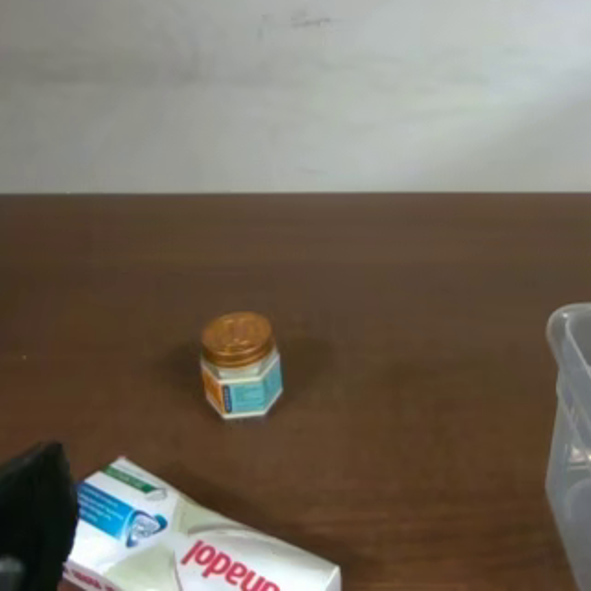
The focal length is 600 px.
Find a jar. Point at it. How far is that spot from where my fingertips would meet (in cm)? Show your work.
Where the fingertips would meet: at (360, 473), depth: about 9.5 cm
Jar: at (240, 352), depth: about 32.4 cm
Ahead = object depth - fingertip depth = 32.4 - 9.5 = 22.9 cm
Right of the fingertips: about -6.7 cm
Down from the fingertips: about 1.6 cm
Distance = sqrt(ahead^2 + right^2 + down^2) = sqrt(22.9^2 + (-6.7)^2 + 1.6^2) = 23.9 cm
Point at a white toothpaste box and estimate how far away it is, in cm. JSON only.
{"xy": [157, 544], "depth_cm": 23.8}
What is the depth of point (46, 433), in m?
0.334
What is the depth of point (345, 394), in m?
0.363
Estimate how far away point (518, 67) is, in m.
0.571
